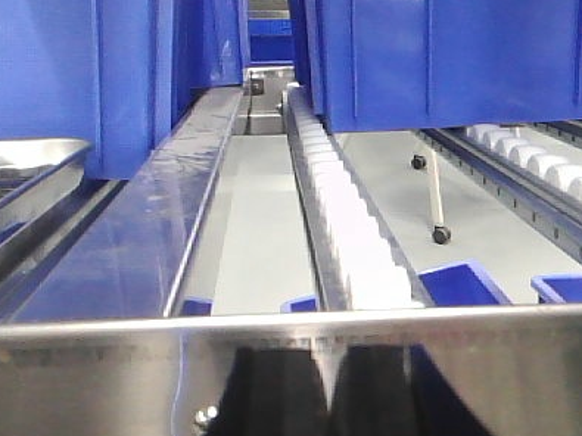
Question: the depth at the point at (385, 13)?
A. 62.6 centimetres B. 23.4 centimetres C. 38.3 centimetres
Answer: A

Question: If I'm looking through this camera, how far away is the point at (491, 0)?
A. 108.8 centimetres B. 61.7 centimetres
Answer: B

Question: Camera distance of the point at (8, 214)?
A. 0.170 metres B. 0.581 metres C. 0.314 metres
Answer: C

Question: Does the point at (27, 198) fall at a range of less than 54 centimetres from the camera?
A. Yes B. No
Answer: A

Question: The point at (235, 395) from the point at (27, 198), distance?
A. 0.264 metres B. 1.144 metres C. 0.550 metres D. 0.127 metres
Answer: A

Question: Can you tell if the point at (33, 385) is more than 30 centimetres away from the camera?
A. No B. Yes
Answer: A

